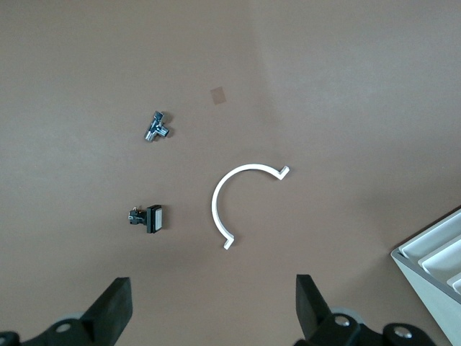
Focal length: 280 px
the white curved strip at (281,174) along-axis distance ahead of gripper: 37.1 centimeters
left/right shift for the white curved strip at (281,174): 10.2 centimeters to the right
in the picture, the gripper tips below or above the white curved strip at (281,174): below
